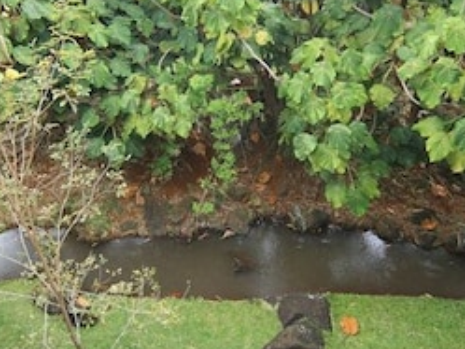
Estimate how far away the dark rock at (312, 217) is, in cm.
388.7
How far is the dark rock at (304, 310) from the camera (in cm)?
282.0
